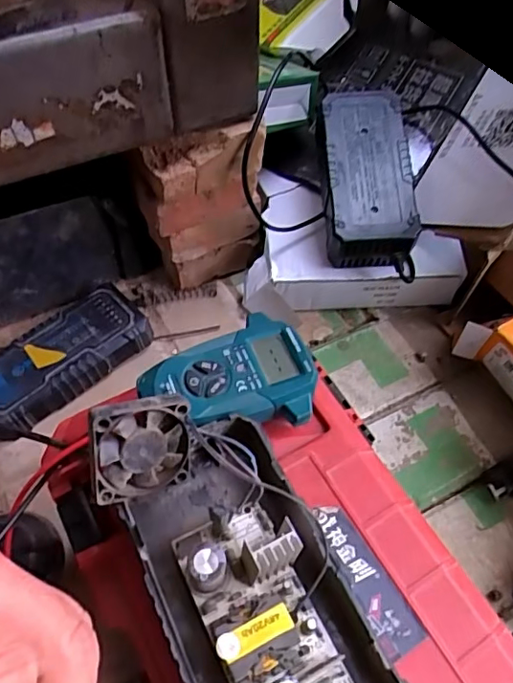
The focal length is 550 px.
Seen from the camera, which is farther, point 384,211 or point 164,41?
point 384,211

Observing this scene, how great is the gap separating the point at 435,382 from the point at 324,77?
0.38 meters

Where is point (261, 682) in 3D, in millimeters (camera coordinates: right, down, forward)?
(2, 157, 252)

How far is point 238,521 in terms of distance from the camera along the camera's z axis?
0.976ft

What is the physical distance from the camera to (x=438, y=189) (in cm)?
60.0

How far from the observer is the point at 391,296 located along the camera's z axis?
0.60 meters

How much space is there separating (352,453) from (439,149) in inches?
16.27

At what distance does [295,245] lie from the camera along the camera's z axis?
1.952 feet

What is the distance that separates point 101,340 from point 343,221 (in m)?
0.26

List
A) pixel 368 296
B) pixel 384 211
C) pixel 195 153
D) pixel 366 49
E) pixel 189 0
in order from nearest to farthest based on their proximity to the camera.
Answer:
pixel 189 0, pixel 195 153, pixel 384 211, pixel 368 296, pixel 366 49

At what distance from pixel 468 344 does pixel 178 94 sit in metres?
0.35

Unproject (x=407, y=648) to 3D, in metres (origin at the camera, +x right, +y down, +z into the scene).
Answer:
(0.077, 0.157, 0.280)

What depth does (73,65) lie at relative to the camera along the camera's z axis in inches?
14.91

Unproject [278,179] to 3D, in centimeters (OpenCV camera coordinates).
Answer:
(2.6, -18.8, 63.2)

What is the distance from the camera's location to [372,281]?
574 millimetres

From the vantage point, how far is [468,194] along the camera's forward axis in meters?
0.57

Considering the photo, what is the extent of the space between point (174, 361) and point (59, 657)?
0.650 ft

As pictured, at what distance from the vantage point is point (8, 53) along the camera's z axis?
35.3 cm

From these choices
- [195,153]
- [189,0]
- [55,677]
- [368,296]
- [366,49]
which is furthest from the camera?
[366,49]

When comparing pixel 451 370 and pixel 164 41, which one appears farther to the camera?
pixel 451 370

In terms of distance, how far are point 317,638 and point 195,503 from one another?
9.4 cm

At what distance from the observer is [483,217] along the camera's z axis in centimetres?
52.9

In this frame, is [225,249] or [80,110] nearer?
[80,110]
